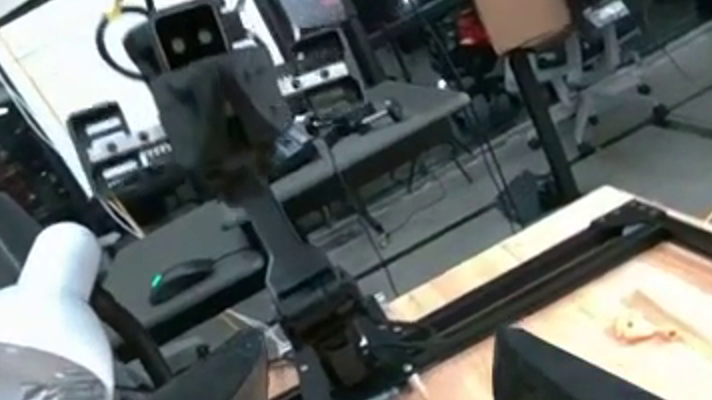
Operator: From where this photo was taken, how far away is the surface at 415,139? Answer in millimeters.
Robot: 1077 mm
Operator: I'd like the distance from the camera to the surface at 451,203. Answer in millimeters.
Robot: 3426 mm
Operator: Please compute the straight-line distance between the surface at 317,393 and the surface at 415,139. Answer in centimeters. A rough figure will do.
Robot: 51 cm
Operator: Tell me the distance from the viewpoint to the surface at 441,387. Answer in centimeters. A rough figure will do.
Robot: 65 cm
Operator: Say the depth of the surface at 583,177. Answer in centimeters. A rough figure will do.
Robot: 304 cm
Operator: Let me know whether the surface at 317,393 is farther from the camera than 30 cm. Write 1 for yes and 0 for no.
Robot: 1
